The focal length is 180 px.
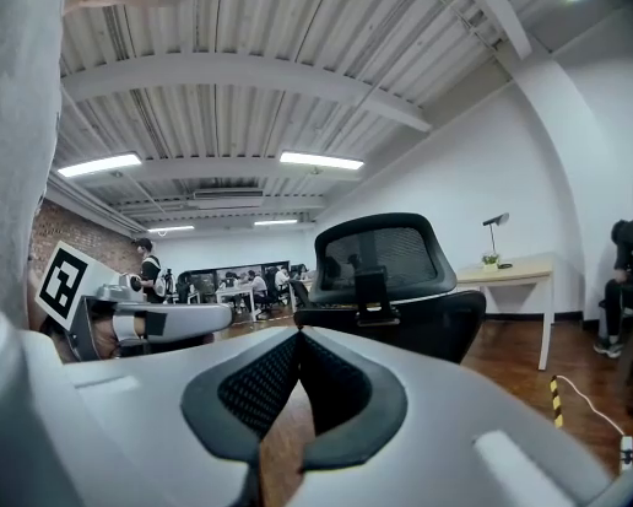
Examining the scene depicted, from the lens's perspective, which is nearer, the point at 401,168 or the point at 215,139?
the point at 215,139

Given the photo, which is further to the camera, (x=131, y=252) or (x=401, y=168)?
(x=131, y=252)

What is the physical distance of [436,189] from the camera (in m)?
2.369

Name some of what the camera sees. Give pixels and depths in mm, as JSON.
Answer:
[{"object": "chair", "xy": [393, 279], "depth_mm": 385}]

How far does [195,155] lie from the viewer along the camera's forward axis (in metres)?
2.282

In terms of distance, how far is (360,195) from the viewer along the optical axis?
153.96 inches

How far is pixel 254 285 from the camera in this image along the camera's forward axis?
3.994 meters

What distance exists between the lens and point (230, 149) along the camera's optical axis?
7.754 feet

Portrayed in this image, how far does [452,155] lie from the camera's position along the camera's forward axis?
2026 millimetres

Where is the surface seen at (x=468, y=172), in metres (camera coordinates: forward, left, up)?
(1.896, -1.968, 0.989)

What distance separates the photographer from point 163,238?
4121 millimetres

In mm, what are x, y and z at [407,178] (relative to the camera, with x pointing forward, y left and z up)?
(2768, -1529, 1209)

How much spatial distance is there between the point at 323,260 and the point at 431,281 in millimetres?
258

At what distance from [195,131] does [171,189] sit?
73.34 inches

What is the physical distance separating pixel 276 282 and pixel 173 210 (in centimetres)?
297.4

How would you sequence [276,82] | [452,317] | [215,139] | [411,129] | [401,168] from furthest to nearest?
[401,168] > [411,129] > [215,139] > [276,82] > [452,317]

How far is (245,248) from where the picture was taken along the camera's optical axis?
4.954m

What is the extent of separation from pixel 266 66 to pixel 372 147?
238.5 cm
